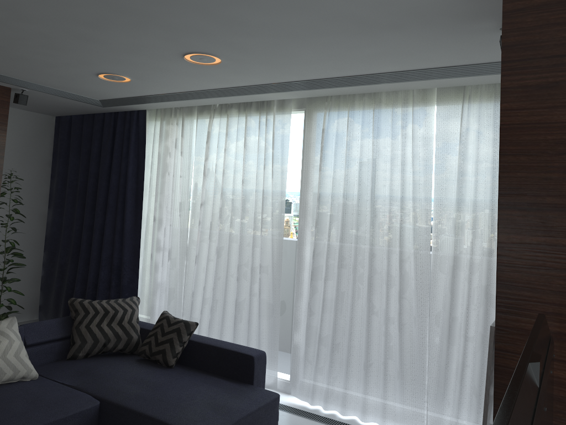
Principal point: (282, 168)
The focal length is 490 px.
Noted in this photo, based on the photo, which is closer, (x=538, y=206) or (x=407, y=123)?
(x=538, y=206)

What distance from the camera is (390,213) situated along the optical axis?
3.77m

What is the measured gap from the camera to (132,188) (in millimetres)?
5261

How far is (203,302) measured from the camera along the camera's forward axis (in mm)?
4677

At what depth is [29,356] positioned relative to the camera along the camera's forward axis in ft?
11.9

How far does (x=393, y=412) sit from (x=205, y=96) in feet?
9.80

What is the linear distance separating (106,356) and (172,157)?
2.00 meters

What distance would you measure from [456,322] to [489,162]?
1158mm

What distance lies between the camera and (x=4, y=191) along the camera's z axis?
5.01m

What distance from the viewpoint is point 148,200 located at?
17.0 ft

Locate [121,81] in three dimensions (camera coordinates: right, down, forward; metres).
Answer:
(-1.32, -0.72, 3.99)

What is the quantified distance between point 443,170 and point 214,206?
7.20 ft

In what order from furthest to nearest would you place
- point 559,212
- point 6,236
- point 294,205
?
point 6,236 → point 294,205 → point 559,212

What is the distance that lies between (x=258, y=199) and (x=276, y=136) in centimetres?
60

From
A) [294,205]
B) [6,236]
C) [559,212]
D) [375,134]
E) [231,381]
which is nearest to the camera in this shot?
[559,212]

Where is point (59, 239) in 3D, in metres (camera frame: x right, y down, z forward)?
(-2.66, 0.84, 5.83)

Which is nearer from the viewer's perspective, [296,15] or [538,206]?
[538,206]

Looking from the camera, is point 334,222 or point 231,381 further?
point 334,222

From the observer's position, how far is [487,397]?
5.89 ft

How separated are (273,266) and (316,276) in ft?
1.54

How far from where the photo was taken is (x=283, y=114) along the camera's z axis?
14.5 feet

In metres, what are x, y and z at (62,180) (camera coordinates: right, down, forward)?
(-2.65, 0.14, 5.87)

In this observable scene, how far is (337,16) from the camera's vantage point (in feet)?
7.91
